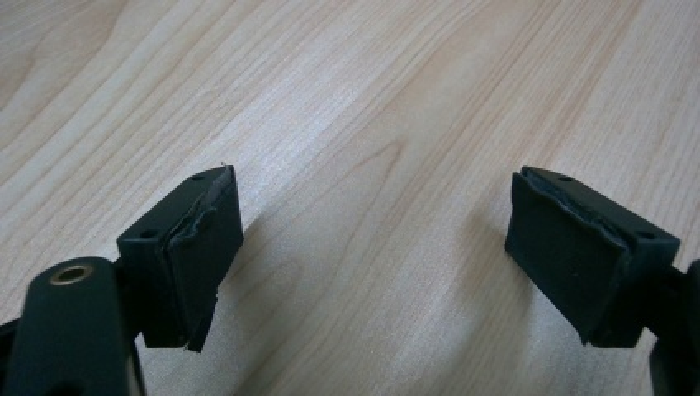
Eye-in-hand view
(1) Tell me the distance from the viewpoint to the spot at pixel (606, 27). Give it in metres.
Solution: 0.139
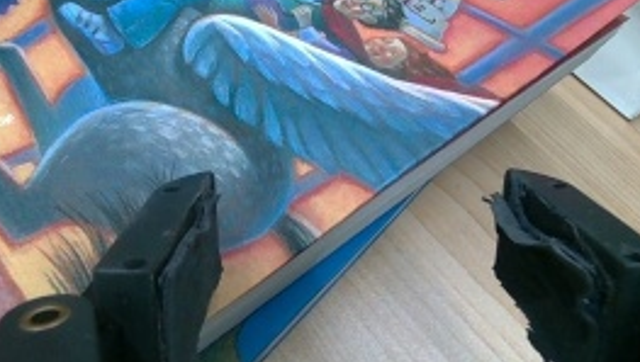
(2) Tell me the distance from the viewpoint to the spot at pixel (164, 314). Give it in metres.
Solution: 0.066
